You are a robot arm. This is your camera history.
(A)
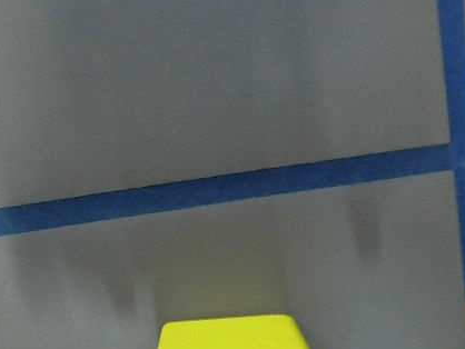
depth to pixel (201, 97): 19.4cm
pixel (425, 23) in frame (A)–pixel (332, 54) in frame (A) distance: 3.6cm
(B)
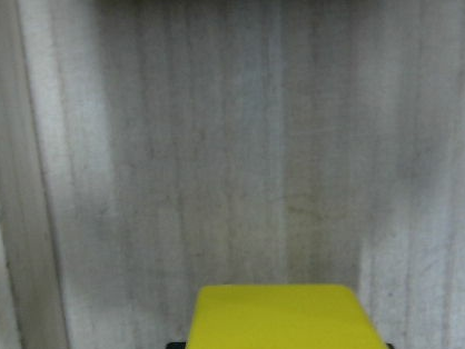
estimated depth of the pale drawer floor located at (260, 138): 16.4cm
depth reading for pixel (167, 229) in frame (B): 16.9cm
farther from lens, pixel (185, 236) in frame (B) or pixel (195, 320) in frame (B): Pixel (185, 236) in frame (B)
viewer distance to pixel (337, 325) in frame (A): 20.2cm
